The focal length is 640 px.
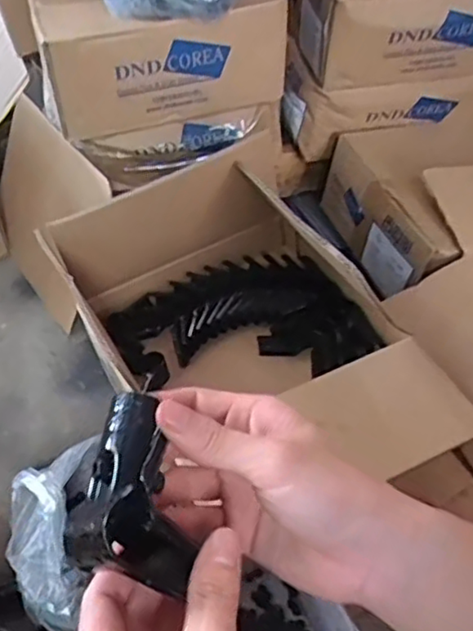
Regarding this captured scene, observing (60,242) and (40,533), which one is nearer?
(40,533)

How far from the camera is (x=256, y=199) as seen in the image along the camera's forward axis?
0.896 m

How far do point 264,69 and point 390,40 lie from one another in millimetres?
186

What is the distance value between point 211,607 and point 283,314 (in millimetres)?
597

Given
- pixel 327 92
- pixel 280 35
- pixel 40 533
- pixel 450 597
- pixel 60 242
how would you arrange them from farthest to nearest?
pixel 327 92, pixel 280 35, pixel 60 242, pixel 40 533, pixel 450 597

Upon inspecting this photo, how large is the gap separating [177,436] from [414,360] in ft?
1.576

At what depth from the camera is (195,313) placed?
83.7 centimetres

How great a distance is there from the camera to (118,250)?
83.1 centimetres

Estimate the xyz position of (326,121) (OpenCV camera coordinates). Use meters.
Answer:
(0.140, -0.306, 1.035)

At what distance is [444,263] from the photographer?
851 millimetres

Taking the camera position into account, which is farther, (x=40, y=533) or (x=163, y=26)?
(x=163, y=26)

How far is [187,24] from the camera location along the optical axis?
82.3 centimetres

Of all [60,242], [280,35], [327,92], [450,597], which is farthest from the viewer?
[327,92]

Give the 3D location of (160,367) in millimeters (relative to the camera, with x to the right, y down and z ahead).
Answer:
(-96, 65, 806)

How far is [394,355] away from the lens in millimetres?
731

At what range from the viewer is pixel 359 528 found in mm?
302

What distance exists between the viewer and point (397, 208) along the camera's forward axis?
912 mm

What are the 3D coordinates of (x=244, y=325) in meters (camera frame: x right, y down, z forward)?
(0.010, 0.014, 0.872)

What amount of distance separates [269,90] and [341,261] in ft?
1.250

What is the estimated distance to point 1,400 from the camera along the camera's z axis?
904 millimetres

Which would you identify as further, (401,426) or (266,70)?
(266,70)

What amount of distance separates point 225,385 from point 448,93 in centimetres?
60.1

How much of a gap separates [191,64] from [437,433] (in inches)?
22.21
